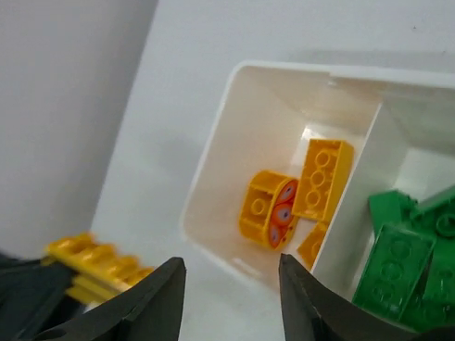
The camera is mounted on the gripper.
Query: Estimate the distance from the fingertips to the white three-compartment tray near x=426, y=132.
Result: roughly 0.165 meters
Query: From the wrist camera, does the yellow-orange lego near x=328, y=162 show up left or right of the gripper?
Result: right
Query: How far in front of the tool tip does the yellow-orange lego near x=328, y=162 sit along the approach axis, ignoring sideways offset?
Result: roughly 0.131 meters
